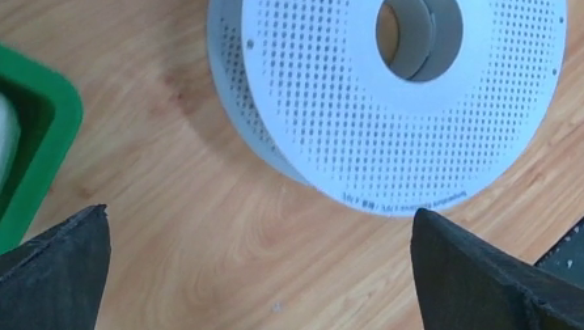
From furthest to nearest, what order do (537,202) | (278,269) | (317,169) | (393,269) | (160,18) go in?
(537,202) → (393,269) → (278,269) → (160,18) → (317,169)

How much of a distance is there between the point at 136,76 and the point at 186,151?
0.051m

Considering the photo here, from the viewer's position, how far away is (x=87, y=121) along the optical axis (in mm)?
304

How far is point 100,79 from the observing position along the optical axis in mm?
303

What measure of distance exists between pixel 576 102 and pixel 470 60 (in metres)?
0.174

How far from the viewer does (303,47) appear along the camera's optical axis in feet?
0.902

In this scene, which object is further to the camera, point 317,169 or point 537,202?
point 537,202

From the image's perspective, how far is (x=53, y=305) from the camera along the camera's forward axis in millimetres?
108

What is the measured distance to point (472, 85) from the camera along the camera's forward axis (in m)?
0.318

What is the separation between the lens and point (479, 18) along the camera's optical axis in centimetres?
31.3

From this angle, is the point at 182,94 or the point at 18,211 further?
the point at 182,94

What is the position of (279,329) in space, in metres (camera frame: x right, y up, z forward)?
(-0.009, -0.108, 0.373)

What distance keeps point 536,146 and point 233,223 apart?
23.9 centimetres

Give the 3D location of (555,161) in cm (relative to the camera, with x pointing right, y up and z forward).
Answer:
(20.1, 0.3, 44.2)

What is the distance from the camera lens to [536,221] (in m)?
0.445

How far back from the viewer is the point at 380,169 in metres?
0.303

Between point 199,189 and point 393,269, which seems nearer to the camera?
point 199,189

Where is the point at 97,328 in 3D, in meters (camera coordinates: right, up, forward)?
(-0.114, -0.095, 0.326)

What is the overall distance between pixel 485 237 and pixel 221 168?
21.1 cm

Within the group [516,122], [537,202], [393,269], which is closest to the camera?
[516,122]

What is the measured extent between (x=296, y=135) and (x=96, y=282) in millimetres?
159

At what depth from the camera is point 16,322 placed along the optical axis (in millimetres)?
91
